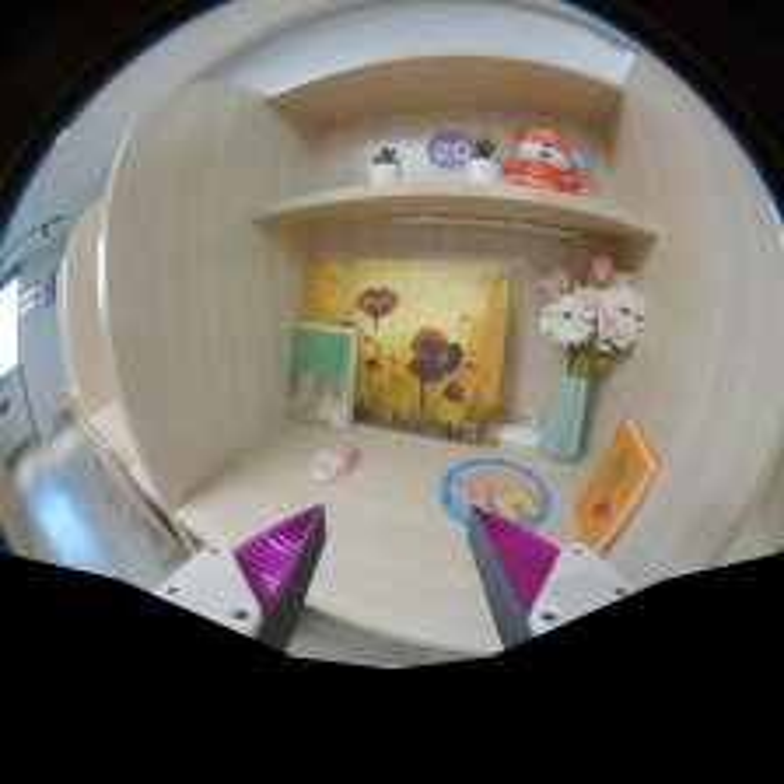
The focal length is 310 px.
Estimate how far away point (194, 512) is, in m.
0.435
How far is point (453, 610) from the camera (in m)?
0.315
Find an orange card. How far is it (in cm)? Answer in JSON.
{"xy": [617, 484], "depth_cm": 34.2}
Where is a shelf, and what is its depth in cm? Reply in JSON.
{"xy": [456, 204], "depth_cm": 45.3}
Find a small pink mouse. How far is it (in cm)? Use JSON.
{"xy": [337, 460], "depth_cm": 56.6}
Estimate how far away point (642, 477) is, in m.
0.285
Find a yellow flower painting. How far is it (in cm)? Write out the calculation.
Pixel: (404, 341)
Endpoints: (406, 260), (406, 428)
Span in pixels = 428 - 260 = 168 px
Actual span ≈ 38.4 cm
Distance from the camera = focal length · actual span / span in pixels = 310 · 38.4 / 168 = 70.9 cm
